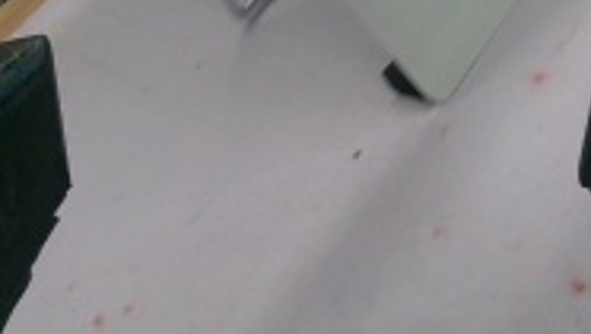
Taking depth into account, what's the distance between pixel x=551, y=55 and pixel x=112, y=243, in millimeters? 168 millimeters
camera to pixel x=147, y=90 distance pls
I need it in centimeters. 30.8 centimeters
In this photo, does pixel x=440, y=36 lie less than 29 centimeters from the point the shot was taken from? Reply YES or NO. YES
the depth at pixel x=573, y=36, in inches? 8.6 inches
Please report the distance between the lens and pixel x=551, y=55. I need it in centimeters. 21.8 centimeters
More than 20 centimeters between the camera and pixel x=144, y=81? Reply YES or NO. YES
